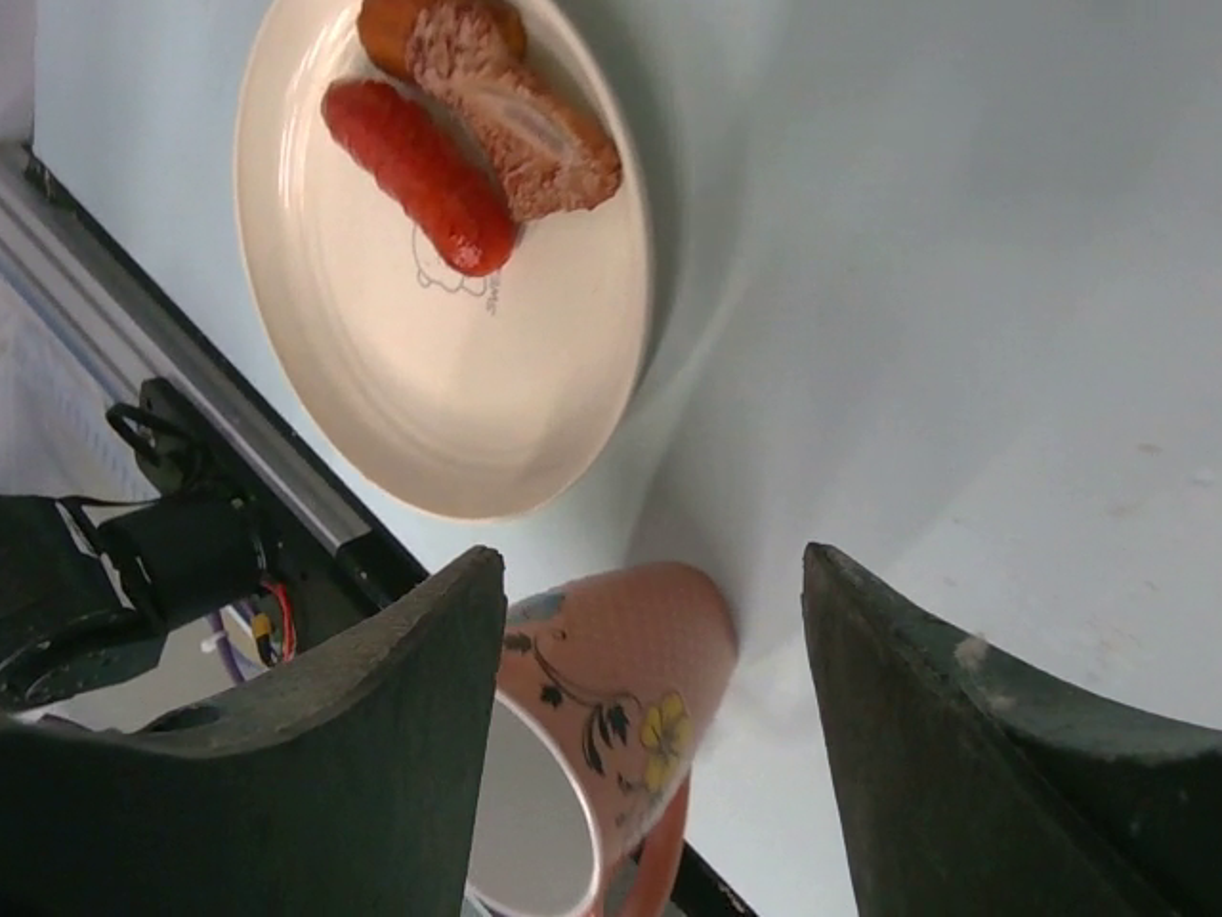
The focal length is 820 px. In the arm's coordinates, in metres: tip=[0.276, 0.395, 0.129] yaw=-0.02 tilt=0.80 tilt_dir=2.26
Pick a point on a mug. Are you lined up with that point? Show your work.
Mug: pixel (617, 640)
Going straight down, the gripper lands at: (872, 422)
Gap right in the picture ≈ -0.049 m
Gap up in the picture ≈ -0.059 m
Picture right, in the arm's axes = (cos(yaw), sin(yaw)) = (cos(-0.02), sin(-0.02)) = (1.000, -0.020)
Picture up, in the arm's axes = (-sin(yaw), cos(yaw)) = (0.020, 1.000)
Move = gap right * picture right + gap up * picture up = -0.049 * (1.000, -0.020) + (-0.059) * (0.020, 1.000) = (-0.050, -0.058) m
Goal = tip + move = (0.276, 0.395) + (-0.050, -0.058) = (0.226, 0.337) m
Length of the move = sqrt((-0.050)^2 + (-0.058)^2) = 0.077 m
Lined up (within 0.02 m)? 0.077 >= 0.02, so no
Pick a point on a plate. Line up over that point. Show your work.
Plate: pixel (461, 373)
Going straight down, the gripper lands at: (872, 422)
Gap right in the picture ≈ -0.163 m
Gap up in the picture ≈ -0.003 m
Picture right, in the arm's axes = (cos(yaw), sin(yaw)) = (cos(-0.02), sin(-0.02)) = (1.000, -0.020)
Picture up, in the arm's axes = (-sin(yaw), cos(yaw)) = (0.020, 1.000)
Move = gap right * picture right + gap up * picture up = -0.163 * (1.000, -0.020) + (-0.003) * (0.020, 1.000) = (-0.163, 0.000) m
Goal = tip + move = (0.276, 0.395) + (-0.163, 0.000) = (0.113, 0.395) m
Length of the move = sqrt((-0.163)^2 + 0.000^2) = 0.163 m
Lined up before moving (within 0.02 m)? 0.163 >= 0.02, so no
